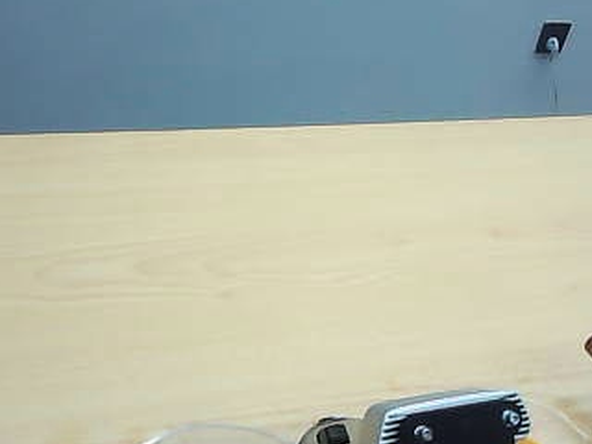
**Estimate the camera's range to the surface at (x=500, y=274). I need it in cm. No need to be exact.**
Maybe 66 centimeters.

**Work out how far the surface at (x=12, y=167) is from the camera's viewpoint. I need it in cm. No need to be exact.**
Around 68 centimeters.

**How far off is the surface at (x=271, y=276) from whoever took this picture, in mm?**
615 millimeters, roughly.

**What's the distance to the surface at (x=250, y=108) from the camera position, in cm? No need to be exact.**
205 centimeters or so.

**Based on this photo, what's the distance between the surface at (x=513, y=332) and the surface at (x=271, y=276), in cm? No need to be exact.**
Straight line: 18 centimeters.

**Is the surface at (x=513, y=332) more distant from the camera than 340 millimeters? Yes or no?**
Yes.

